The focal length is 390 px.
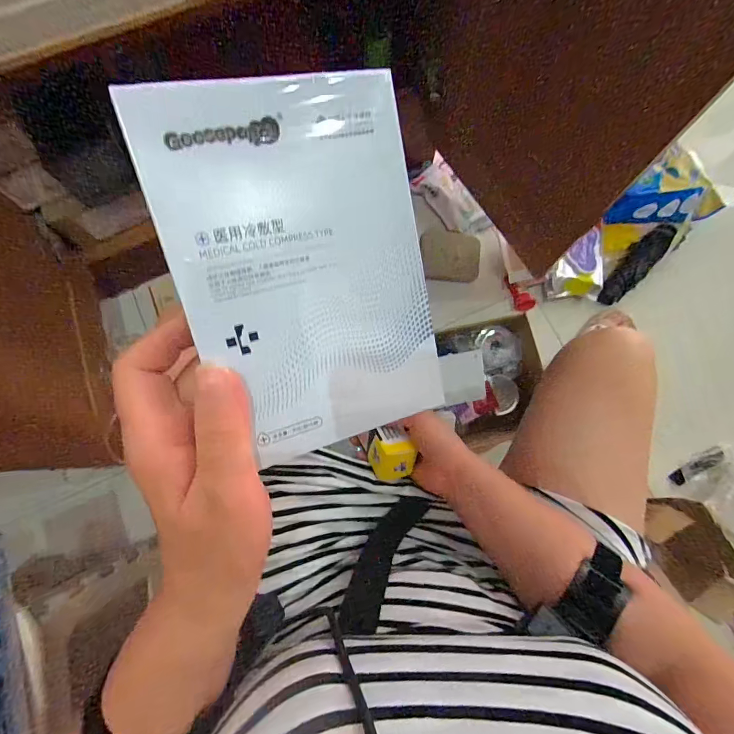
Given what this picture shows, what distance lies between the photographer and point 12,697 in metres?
0.40

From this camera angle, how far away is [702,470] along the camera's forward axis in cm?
75.6

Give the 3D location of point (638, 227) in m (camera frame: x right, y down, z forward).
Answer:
(0.568, -0.292, 0.819)

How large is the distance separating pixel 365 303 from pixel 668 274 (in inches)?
52.44

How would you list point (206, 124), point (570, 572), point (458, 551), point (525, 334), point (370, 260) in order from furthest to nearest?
point (525, 334)
point (458, 551)
point (570, 572)
point (370, 260)
point (206, 124)

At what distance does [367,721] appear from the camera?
178 millimetres

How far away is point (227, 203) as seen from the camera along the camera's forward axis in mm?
163

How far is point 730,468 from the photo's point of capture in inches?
28.20

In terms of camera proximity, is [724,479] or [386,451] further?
[724,479]

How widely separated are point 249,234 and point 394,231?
0.07 m

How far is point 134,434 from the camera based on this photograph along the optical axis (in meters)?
0.17

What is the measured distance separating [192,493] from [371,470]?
277mm

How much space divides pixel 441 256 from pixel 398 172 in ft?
2.50

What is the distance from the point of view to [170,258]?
0.519 ft

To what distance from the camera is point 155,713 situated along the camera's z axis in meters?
0.20

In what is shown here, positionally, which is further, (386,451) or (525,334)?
(525,334)

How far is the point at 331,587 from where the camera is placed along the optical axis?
358mm

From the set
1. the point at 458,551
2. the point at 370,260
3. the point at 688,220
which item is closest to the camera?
the point at 370,260

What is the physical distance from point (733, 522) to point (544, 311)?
537 mm

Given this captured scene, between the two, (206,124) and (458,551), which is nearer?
(206,124)

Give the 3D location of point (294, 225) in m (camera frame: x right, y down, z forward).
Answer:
(-0.032, -0.064, 0.176)

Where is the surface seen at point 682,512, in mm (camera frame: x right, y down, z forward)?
(537, 248, 666)

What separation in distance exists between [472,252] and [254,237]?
0.78 meters
